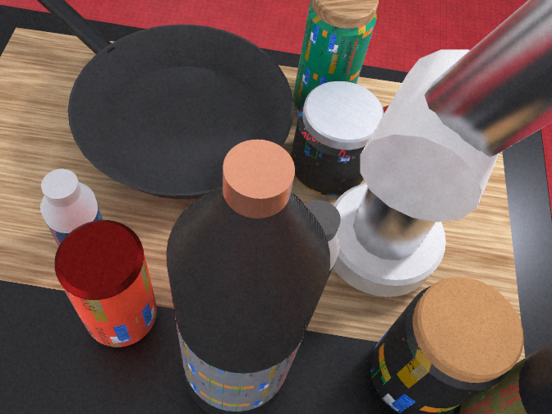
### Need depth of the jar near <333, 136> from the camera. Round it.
~21 in.

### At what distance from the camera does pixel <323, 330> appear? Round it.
~21 in.

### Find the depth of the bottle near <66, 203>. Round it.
~18 in.

